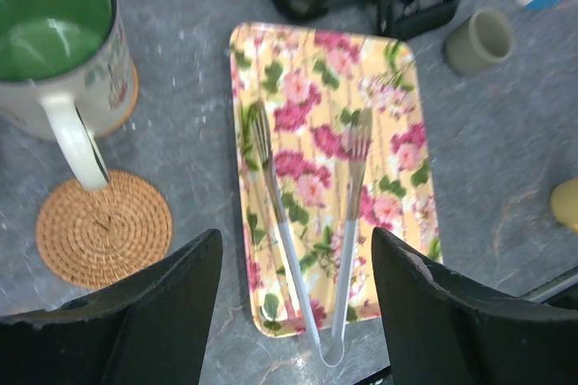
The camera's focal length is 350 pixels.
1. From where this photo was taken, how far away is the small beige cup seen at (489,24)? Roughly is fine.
42 centimeters
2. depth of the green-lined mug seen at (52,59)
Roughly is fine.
27 centimeters
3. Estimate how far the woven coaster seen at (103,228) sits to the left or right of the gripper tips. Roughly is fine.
16 centimeters to the left
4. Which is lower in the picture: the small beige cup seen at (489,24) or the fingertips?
the fingertips
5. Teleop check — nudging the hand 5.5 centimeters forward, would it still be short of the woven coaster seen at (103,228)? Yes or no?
yes
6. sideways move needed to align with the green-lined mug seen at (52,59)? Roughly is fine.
19 centimeters to the left
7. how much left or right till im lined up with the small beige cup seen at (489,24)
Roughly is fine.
23 centimeters to the right
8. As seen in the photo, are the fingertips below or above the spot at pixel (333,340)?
above
